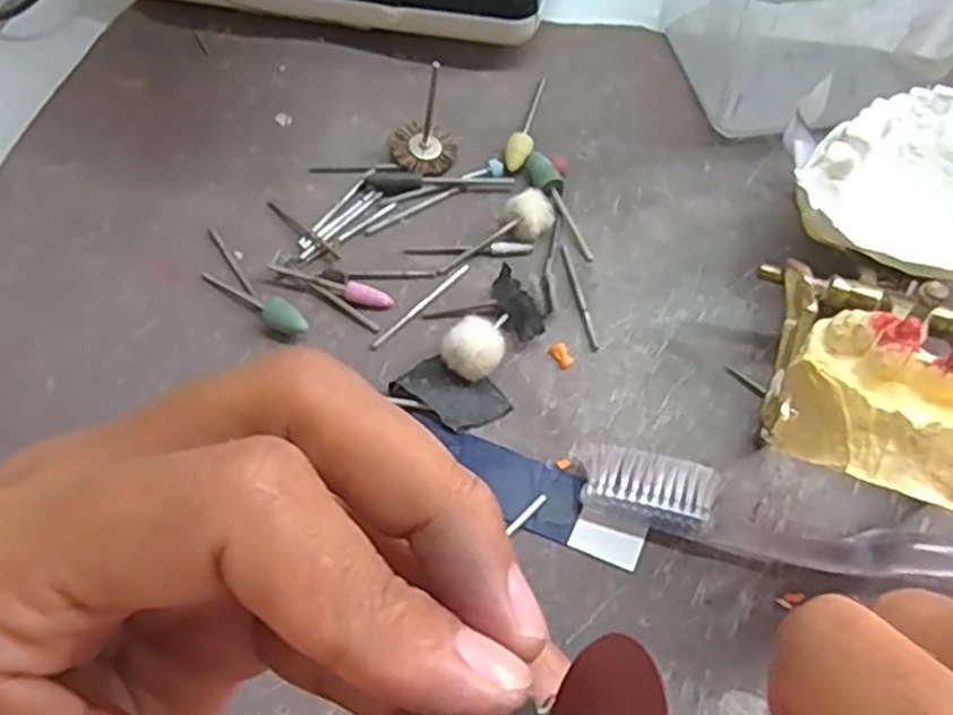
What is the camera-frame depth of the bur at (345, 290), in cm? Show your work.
Edge pixels: (268, 264), (393, 306)
Real size across the view ≈ 4.4 cm
Size in the image = √((393 - 268)² + (306 - 264)²) = 132 px
Focal length ≈ 800 px
Depth = focal length · real size / size in the image = 800 · 4.4 / 132 = 26.7 cm
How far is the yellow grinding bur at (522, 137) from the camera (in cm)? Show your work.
Edge pixels: (546, 81), (503, 161)
Real size across the view ≈ 3.5 cm
Size in the image = √((546 - 503)² + (161 - 81)²) = 91 px
Depth = focal length · real size / size in the image = 800 · 3.5 / 91 = 30.8 cm
